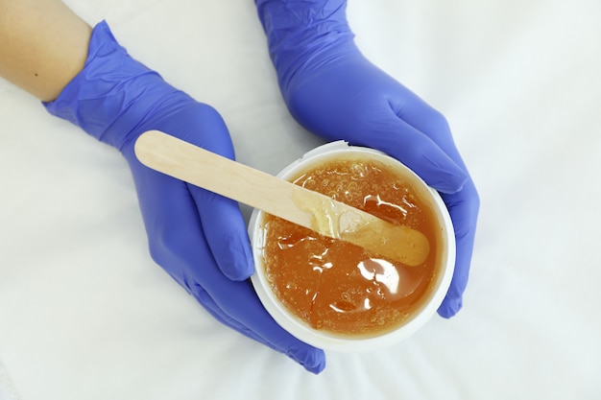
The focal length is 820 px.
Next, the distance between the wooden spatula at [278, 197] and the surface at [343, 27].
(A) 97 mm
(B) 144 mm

B

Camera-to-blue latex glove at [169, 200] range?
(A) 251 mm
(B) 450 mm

B

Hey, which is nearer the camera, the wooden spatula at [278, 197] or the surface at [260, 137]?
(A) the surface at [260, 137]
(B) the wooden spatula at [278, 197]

B

